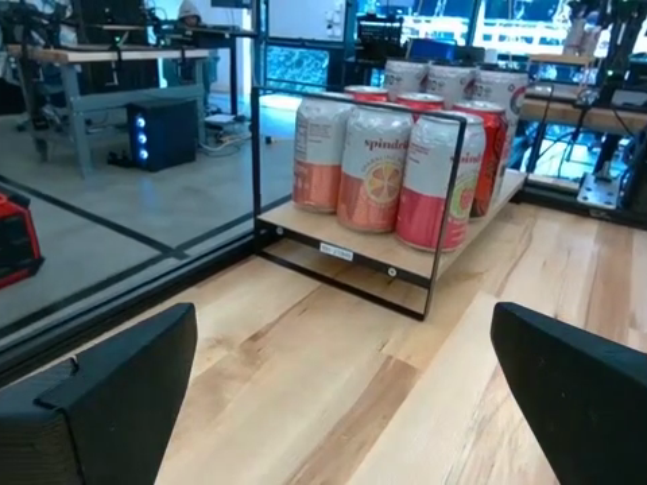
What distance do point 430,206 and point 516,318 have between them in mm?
290

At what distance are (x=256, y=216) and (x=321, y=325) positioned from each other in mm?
154

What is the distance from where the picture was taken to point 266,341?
0.34 meters

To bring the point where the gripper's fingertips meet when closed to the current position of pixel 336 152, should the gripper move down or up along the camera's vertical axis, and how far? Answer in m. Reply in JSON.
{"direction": "up", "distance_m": 0.106}

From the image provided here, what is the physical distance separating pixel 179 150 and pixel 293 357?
316.2 cm

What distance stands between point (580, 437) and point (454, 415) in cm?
22.4

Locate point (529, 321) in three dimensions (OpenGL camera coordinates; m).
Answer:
(0.043, -0.017, -0.094)

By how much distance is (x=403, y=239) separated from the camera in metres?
0.41

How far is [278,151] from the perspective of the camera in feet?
11.11

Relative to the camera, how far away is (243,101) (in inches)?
161.96

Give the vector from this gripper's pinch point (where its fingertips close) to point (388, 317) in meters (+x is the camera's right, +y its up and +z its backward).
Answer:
(0.051, -0.046, -0.274)

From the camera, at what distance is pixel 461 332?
37.3 centimetres

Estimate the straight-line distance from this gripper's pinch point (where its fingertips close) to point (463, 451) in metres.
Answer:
0.20

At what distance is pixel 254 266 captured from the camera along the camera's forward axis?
0.45 m

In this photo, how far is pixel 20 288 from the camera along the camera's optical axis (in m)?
1.71

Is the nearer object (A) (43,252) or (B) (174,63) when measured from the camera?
(A) (43,252)

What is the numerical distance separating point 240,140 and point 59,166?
1.38 metres

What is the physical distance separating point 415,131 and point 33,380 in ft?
1.16

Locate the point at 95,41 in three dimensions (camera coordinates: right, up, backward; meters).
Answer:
(-1.472, 1.297, -2.730)

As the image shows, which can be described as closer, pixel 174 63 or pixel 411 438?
pixel 411 438

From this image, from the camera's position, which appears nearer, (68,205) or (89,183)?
(68,205)

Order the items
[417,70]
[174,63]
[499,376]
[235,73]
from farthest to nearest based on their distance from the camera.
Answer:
[235,73] > [174,63] > [417,70] > [499,376]

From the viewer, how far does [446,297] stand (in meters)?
0.43

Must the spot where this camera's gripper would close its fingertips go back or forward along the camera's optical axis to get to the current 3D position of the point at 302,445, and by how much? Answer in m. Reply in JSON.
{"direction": "forward", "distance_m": 0.147}

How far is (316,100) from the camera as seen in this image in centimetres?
41.9

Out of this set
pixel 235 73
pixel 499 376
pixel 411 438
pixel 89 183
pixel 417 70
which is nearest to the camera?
pixel 411 438

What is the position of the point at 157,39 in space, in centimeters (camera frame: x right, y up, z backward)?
(-119.1, 144.8, -305.6)
